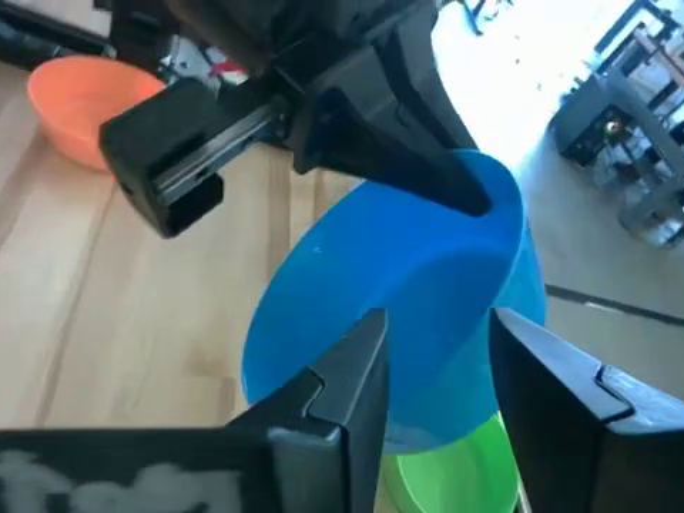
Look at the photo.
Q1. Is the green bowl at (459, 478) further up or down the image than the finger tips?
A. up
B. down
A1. B

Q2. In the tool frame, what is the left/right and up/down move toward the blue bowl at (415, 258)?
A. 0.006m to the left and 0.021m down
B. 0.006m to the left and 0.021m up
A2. A

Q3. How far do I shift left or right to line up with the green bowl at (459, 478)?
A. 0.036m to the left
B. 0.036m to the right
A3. B

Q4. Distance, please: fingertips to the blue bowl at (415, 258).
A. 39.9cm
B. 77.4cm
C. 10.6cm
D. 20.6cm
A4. C

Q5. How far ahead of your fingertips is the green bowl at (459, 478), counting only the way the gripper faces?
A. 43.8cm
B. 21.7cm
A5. B

